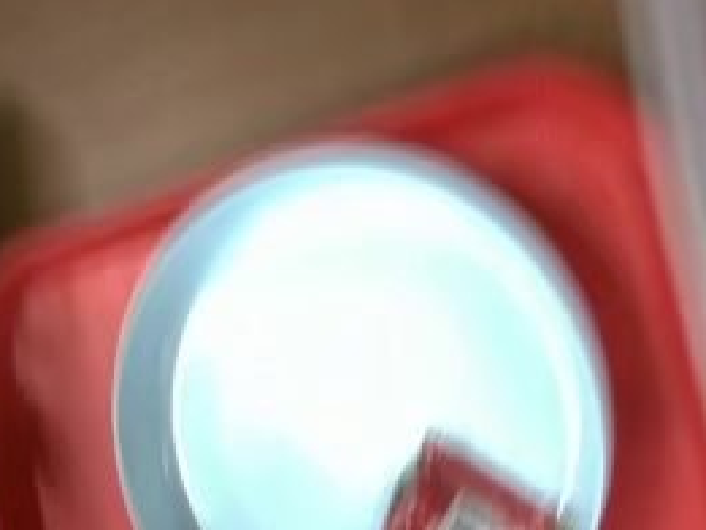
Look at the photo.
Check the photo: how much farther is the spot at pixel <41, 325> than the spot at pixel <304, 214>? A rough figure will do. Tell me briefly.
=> The spot at pixel <41, 325> sits 7 centimetres further back.
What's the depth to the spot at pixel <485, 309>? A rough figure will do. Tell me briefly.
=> The spot at pixel <485, 309> sits about 28 centimetres away.
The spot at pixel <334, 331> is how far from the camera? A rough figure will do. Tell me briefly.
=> Estimated at 31 centimetres.
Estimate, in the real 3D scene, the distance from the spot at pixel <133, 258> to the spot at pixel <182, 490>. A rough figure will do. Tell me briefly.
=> It comes to 10 centimetres.
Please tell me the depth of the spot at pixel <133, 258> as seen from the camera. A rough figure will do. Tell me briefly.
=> The depth is 36 centimetres.
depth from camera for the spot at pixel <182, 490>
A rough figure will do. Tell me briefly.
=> 34 centimetres from the camera.
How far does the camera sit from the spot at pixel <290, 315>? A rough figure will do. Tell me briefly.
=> Somewhere near 32 centimetres.
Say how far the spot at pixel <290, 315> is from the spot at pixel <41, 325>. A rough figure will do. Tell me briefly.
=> It's about 13 centimetres.
